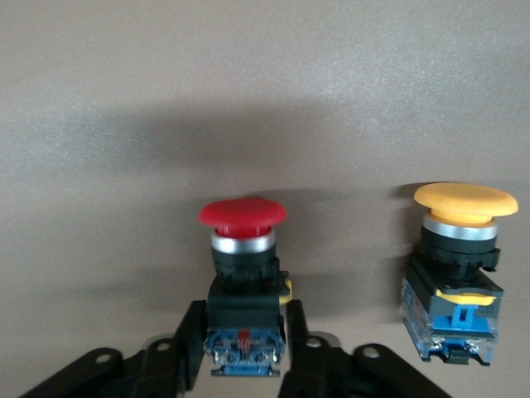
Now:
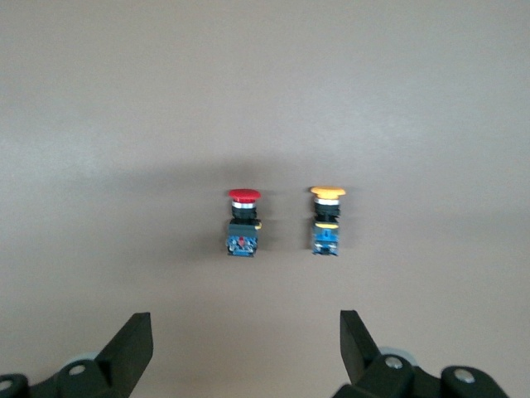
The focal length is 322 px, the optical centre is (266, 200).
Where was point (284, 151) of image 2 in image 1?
[337, 96]
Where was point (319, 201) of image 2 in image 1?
[439, 227]
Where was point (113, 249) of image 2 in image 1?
out of view
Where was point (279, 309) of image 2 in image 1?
out of view
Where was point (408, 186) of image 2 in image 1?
out of view
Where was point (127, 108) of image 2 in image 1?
out of view
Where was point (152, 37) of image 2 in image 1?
out of view
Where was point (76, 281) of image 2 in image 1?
out of view
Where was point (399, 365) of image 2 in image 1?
on the gripper
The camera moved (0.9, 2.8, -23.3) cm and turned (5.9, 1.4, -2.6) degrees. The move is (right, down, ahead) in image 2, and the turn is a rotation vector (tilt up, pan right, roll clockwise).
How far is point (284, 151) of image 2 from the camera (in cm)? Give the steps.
Match in image 1: (337, 96)
Lens distortion: small
With the camera's turn undone = (337, 96) rotated by (-5.9, -1.4, 2.6) degrees = (331, 135)
Shift in x = 331 - 284 = 47 px
Pixels from centre = 331 - 266 = 65 px
Depth = (focal length * move right - pixels from centre * move ahead) / shift = (322 * 0.9 - 65 * (-23.3)) / 47 = (289.8 - (-1514.5)) / 47 = 1804.3 / 47 = 38.4 cm
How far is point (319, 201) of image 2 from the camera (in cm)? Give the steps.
Match in image 1: (439, 227)
Lens distortion: small
With the camera's turn undone = (439, 227) rotated by (-5.9, -1.4, 2.6) degrees = (429, 268)
Shift in x = 429 - 319 = 110 px
Pixels from centre = 429 - 266 = 163 px
Depth = (focal length * move right - pixels from centre * move ahead) / shift = (322 * 0.9 - 163 * (-23.3)) / 110 = (289.8 - (-3797.9)) / 110 = 4087.7 / 110 = 37.2 cm
